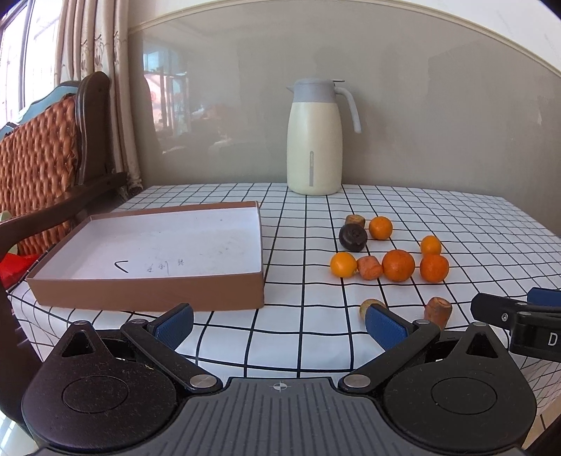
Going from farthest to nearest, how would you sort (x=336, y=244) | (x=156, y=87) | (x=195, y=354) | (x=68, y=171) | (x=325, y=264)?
(x=156, y=87)
(x=68, y=171)
(x=336, y=244)
(x=325, y=264)
(x=195, y=354)

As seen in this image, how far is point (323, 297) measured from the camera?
0.943ft

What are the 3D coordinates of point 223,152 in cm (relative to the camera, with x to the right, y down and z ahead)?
(-16.3, -25.7, 71.0)

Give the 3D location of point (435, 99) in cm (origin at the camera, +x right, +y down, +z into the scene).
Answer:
(43.7, -40.4, 56.4)

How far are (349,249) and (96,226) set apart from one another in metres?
0.456

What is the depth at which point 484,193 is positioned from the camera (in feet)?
2.151

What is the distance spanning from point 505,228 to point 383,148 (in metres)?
0.391

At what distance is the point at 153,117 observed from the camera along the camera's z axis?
674 mm

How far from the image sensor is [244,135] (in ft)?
2.241

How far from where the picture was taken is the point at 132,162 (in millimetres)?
706

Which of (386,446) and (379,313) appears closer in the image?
(386,446)

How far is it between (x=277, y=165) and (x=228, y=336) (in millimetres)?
565

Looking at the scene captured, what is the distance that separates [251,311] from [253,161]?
1.767 ft

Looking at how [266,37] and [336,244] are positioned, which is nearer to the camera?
[336,244]

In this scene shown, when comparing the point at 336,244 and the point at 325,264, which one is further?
the point at 336,244

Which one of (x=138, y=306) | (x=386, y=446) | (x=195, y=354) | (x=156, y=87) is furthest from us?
(x=156, y=87)

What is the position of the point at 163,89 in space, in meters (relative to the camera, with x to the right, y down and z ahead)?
(-0.351, -0.459, 0.633)

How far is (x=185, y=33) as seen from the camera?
54.7 cm

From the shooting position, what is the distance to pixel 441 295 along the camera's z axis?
0.272 metres

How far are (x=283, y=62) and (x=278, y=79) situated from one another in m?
0.051

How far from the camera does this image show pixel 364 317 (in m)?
0.240

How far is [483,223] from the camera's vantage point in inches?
17.86

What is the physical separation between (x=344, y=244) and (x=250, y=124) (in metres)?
0.474
